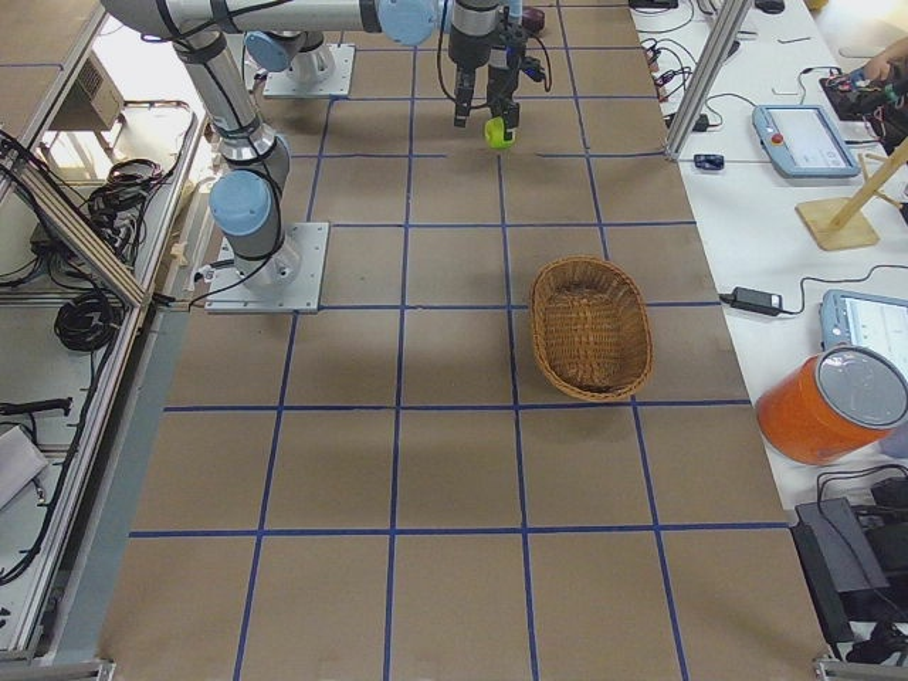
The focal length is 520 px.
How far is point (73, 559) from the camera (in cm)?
168.7
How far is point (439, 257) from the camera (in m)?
1.258
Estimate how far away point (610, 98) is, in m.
1.543
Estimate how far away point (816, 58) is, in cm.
175.9
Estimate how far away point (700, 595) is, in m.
0.890
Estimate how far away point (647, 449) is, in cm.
101.9
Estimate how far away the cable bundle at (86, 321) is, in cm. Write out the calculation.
Real span: about 22.4 cm
Endpoints: (54, 321), (118, 321)
Span in the image = 118 - 54 = 64 px
Depth = focal length * real span / span in the image = 520 * 22.4 / 64 = 182.0 cm
